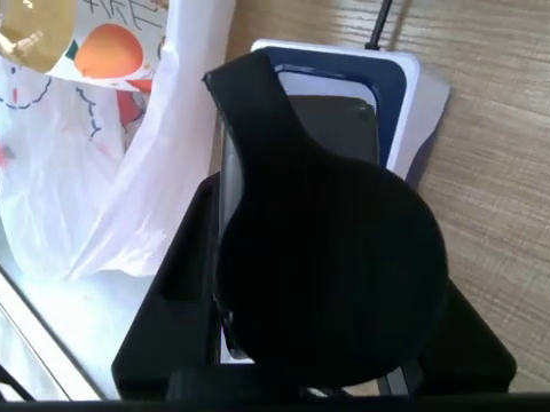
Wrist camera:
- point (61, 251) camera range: 284 millimeters.
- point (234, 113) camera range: 60 millimeters.
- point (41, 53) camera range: 204 millimeters.
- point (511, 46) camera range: 199 millimeters.
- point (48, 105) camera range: 296 millimeters.
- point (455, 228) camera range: 215 millimeters.
